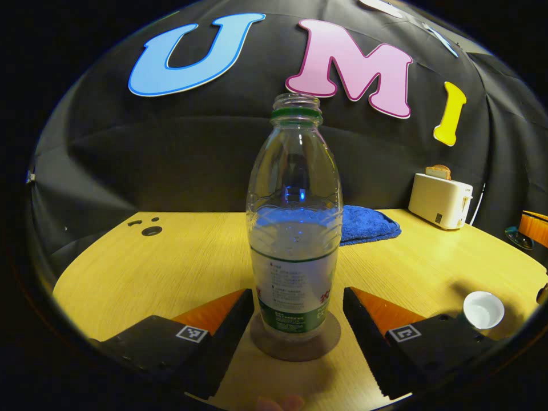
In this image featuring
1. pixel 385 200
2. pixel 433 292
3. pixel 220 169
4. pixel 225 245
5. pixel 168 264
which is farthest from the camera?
pixel 385 200

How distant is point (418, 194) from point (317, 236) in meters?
0.584

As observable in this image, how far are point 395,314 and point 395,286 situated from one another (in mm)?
156

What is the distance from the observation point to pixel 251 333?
0.145 meters

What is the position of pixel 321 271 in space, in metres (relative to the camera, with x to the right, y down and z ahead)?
(0.028, 0.045, 0.101)

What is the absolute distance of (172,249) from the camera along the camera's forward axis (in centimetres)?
30.0

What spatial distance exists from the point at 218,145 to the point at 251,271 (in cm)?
29.2

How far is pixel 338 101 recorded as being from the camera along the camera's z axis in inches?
12.89

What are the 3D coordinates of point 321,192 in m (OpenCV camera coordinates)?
(0.024, -0.008, 0.093)

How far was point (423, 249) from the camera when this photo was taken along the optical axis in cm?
28.4

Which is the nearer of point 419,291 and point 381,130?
point 419,291

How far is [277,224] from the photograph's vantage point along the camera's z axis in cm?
9.5

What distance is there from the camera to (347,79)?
0.293 meters

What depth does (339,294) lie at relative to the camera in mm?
201

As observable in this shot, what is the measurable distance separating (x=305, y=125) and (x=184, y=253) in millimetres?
307

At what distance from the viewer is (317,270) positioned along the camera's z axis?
0.100 metres

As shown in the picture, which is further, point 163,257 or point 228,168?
point 228,168

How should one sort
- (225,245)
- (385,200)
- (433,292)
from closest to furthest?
(433,292)
(225,245)
(385,200)

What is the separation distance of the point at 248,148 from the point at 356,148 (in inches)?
10.16

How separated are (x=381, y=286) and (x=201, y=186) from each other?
0.431 m

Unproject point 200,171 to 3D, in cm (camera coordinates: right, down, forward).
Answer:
(-17.2, -8.9, 39.5)

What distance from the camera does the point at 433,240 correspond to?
0.316 m

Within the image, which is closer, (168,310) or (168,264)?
(168,310)
